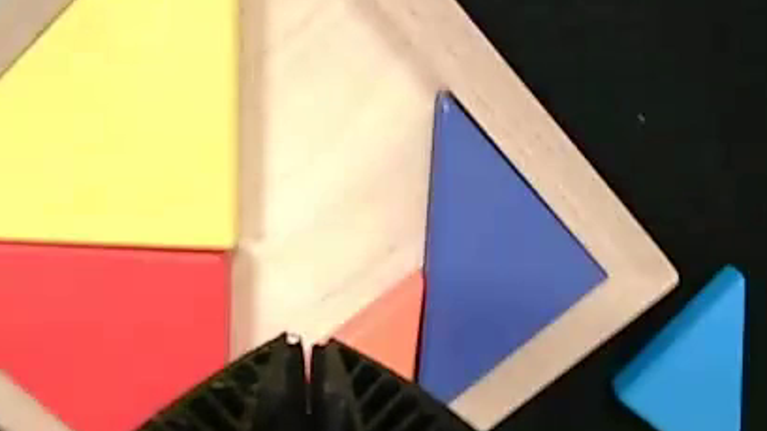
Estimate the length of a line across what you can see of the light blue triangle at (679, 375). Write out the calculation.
Physical size ≈ 2.4 cm
Edges: (617, 374), (741, 377)
Apparent size = sqrt((741 - 617)^2 + (377 - 374)^2) = 124 px
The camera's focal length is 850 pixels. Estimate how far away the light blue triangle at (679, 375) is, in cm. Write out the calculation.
Distance from the camera = focal length * physical size / apparent size = 850 * 2.4 / 124 = 16.5 cm
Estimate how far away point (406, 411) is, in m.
0.115
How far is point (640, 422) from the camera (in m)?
0.184
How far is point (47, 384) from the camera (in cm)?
17.2
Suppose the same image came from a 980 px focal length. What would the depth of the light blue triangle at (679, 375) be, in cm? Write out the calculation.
Distance from the camera = focal length * physical size / apparent size = 980 * 2.4 / 124 = 19.0 cm
